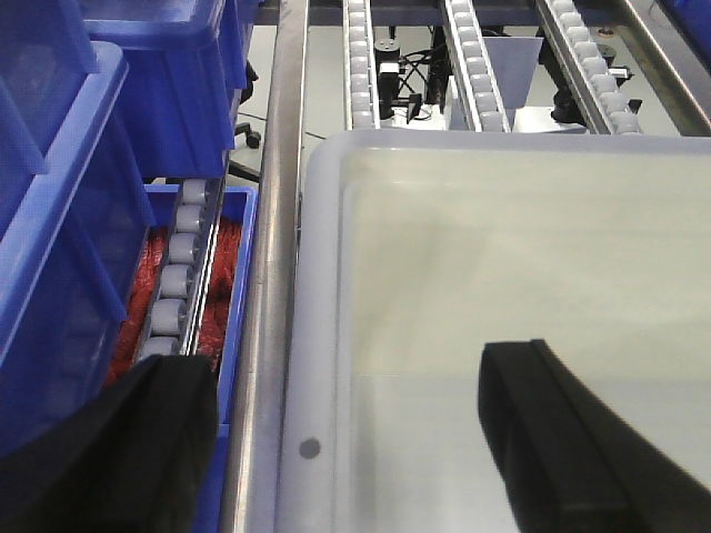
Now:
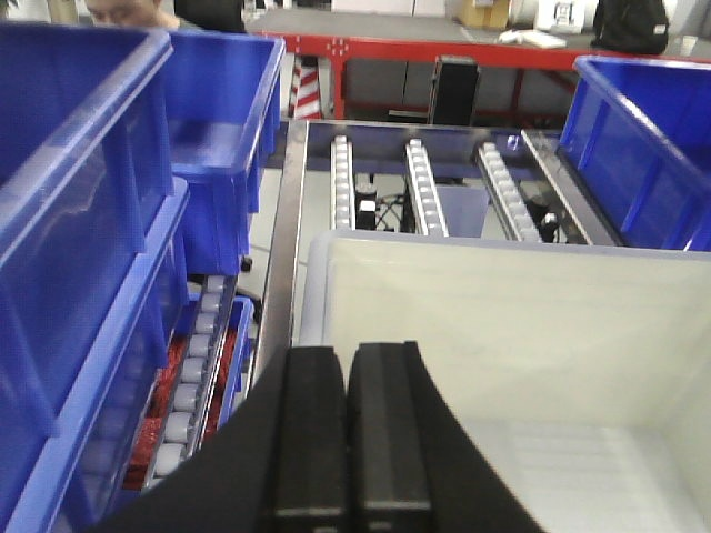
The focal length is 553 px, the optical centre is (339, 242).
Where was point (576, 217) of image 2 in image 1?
[680, 77]
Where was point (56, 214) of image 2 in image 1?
out of view
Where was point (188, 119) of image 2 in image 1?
out of view
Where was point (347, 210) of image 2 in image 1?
[365, 79]
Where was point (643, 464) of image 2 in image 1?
out of view
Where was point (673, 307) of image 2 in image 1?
out of view
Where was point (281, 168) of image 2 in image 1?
[276, 21]
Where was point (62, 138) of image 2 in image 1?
out of view
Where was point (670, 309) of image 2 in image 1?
out of view
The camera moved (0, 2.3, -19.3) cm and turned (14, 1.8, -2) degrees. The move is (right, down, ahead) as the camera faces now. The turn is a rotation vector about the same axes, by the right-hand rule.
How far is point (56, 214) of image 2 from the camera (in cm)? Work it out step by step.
Same point in image 1: out of view, so can't triangulate
Estimated depth ≈ 33.6 cm
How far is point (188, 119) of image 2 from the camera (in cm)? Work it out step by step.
Same point in image 1: out of view, so can't triangulate
Estimated depth ≈ 112.6 cm
